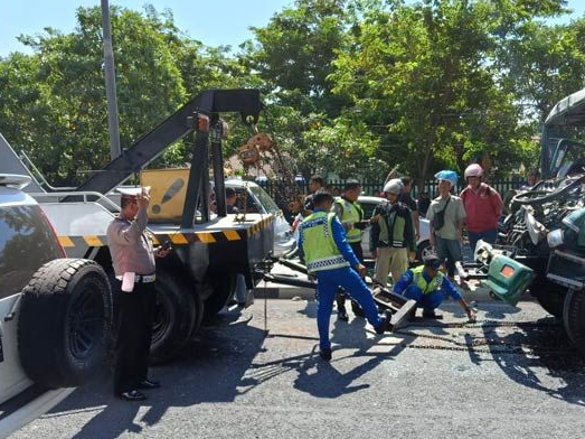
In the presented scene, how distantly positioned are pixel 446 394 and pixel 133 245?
2740 mm

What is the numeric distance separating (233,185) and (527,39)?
22.9 feet

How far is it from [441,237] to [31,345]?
5.71m

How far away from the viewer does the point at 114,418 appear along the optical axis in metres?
4.54

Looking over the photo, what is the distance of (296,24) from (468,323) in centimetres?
2205

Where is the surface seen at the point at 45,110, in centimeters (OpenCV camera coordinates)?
(-596, -263, 1508)

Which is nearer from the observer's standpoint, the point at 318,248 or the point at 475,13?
the point at 318,248

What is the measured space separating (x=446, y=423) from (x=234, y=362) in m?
2.26

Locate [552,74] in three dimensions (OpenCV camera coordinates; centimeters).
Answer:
(567, -316, 1325)

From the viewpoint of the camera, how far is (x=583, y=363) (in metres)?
5.54

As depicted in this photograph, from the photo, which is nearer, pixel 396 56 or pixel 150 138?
pixel 150 138

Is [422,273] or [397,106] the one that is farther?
[397,106]

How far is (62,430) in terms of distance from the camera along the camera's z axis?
4.34 meters

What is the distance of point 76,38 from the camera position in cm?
1547

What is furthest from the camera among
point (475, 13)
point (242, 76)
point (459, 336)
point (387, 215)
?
point (242, 76)

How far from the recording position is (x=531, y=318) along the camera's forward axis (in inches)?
288

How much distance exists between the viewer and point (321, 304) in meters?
5.96

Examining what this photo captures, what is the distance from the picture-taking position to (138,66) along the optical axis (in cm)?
1577

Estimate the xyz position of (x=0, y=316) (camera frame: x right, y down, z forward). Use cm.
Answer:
(-155, 51, 332)

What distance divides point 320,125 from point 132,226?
1354 centimetres

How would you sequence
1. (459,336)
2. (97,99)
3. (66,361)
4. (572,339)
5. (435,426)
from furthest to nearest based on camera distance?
(97,99) → (459,336) → (572,339) → (435,426) → (66,361)

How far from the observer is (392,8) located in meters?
13.6

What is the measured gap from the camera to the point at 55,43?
15669 millimetres
